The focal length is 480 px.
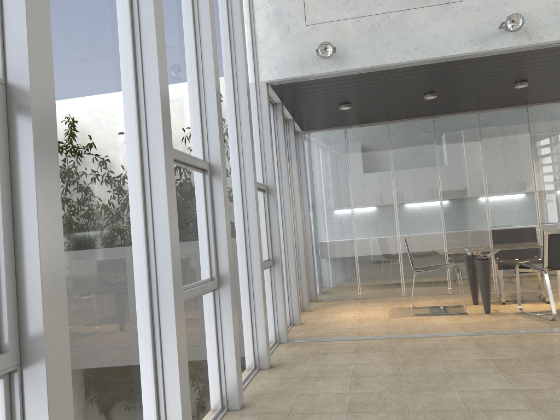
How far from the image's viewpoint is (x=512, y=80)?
573 cm

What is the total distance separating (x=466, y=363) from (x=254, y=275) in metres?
1.80

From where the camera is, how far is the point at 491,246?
5.91 m

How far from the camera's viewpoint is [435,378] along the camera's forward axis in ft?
11.2

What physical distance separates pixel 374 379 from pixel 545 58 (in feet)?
12.5

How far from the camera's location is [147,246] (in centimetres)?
228

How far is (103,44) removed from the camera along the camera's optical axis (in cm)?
205

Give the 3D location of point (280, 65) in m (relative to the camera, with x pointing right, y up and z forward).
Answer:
(0.00, 1.50, 5.02)

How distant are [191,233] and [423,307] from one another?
4.30 metres

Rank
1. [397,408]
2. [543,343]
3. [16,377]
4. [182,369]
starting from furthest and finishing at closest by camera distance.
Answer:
[543,343], [397,408], [182,369], [16,377]

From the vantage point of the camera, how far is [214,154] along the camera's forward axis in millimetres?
3202

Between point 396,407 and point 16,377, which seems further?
point 396,407

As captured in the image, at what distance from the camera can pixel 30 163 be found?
138cm

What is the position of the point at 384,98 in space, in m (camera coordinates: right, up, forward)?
(1.31, 1.40, 6.08)

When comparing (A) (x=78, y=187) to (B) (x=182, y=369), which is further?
(B) (x=182, y=369)

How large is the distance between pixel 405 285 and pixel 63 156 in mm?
6438

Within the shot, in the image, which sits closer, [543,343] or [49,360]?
[49,360]

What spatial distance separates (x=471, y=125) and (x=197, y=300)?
231 inches

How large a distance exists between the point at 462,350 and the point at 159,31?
3.44 m

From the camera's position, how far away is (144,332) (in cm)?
218

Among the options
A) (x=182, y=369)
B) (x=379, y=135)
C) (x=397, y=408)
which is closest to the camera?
(x=182, y=369)

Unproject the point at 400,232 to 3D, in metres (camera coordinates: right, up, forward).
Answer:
(1.85, -0.35, 7.45)

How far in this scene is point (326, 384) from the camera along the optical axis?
3486 millimetres
